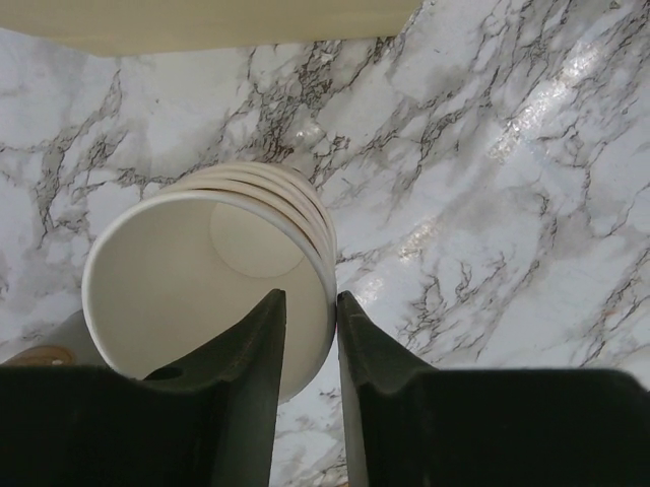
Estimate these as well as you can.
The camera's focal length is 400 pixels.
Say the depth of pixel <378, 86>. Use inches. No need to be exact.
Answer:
approximately 11in
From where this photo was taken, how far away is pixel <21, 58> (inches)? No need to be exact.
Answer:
approximately 11in
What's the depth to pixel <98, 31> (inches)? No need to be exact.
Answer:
approximately 8in
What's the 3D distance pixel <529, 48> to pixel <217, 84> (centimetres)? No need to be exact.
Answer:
approximately 22cm
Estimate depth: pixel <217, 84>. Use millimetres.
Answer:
approximately 282mm
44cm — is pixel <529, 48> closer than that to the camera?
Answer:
yes
